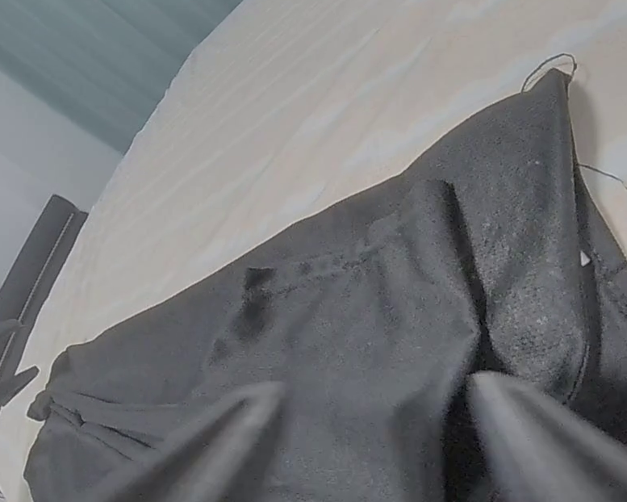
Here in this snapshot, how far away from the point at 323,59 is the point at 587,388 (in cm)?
35.5

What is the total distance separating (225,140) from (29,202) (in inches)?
91.33

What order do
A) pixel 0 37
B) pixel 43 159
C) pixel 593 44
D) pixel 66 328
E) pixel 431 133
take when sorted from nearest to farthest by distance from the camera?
pixel 593 44 < pixel 431 133 < pixel 66 328 < pixel 0 37 < pixel 43 159

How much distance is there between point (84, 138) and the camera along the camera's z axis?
2412mm

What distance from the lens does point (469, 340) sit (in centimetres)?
12.6

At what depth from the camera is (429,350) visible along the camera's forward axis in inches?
5.41

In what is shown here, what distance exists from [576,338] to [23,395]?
0.891 m

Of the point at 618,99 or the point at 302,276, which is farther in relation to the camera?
the point at 302,276

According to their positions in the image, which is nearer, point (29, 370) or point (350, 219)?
point (350, 219)

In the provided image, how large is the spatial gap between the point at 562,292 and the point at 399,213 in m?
0.082

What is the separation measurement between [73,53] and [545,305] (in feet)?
8.078

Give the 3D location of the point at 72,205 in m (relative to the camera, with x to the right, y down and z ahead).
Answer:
(-1.427, -0.222, 2.311)

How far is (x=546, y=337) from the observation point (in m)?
0.110

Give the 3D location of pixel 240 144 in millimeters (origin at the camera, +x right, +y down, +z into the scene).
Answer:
(-78, -108, 423)

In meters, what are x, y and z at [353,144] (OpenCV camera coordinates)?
(0.025, -0.066, 0.252)

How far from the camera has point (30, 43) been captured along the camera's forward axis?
185.8 cm

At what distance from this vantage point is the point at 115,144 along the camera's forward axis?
8.221 feet

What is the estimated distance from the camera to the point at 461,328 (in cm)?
13.1

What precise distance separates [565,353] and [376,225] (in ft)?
0.338

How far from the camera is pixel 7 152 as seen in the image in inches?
82.51

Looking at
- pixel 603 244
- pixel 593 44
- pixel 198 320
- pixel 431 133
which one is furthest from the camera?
pixel 198 320

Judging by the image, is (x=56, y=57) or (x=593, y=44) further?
(x=56, y=57)

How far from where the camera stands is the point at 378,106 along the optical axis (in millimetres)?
251
